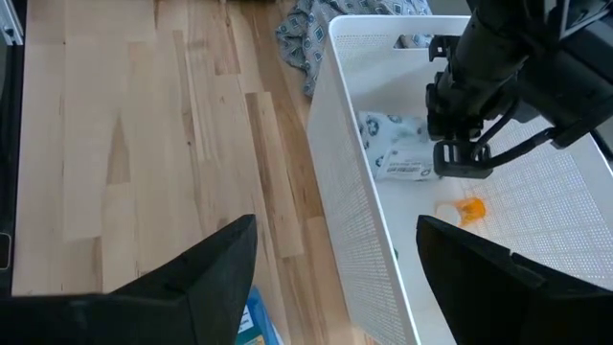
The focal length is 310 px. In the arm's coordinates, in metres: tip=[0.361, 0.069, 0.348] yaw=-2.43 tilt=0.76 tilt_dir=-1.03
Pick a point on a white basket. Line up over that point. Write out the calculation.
White basket: at (543, 193)
Spot straight below the gripper: (278, 280)
Error right in the image ≈ 0.351 m
Error up in the image ≈ 0.111 m
Image right, in the arm's axes = (cos(yaw), sin(yaw)) = (cos(-2.43), sin(-2.43)) = (-0.757, -0.653)
Image up, in the arm's axes = (-sin(yaw), cos(yaw)) = (0.653, -0.757)
Move = error right × image right + error up × image up = 0.351 × (-0.757, -0.653) + 0.111 × (0.653, -0.757) = (-0.193, -0.313) m
New position = tip + move = (0.361, 0.069) + (-0.193, -0.313) = (0.168, -0.244) m
Length of the move = √((-0.193)² + (-0.313)²) = 0.368 m
Lined up before moving (within 0.02 m)? 0.368 ≥ 0.02, so no
